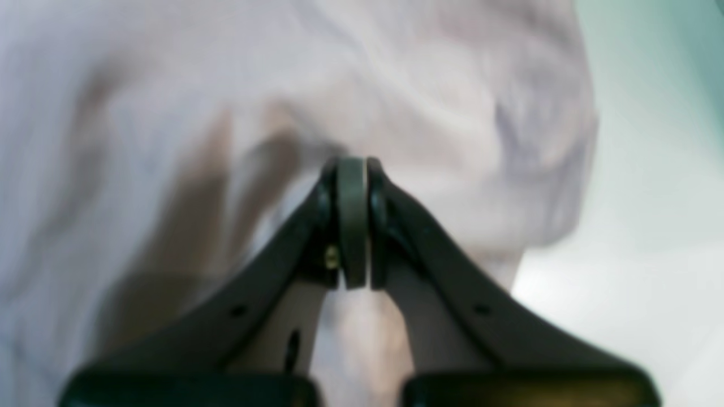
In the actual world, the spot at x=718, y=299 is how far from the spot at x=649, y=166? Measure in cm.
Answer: 6.7 centimetres
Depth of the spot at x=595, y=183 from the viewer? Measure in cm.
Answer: 13.6 centimetres
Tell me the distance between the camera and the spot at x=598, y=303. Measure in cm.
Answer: 13.4 centimetres
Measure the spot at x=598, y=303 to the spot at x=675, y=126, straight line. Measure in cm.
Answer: 8.5 centimetres
